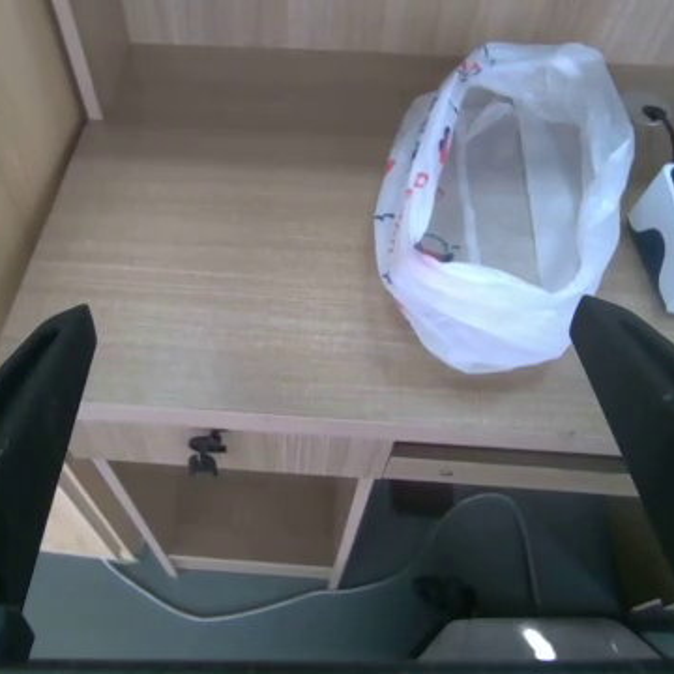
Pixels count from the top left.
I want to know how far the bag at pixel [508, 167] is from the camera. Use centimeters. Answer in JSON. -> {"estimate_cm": 60.1}
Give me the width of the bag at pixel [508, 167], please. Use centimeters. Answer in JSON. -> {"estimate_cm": 19.5}
